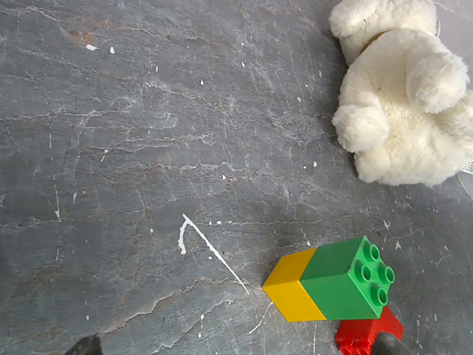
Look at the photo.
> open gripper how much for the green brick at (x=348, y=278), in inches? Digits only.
1.9
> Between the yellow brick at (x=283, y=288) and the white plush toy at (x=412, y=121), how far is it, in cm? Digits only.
21.7
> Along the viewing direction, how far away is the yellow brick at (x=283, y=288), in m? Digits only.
0.223
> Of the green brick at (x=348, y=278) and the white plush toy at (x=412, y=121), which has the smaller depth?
green brick
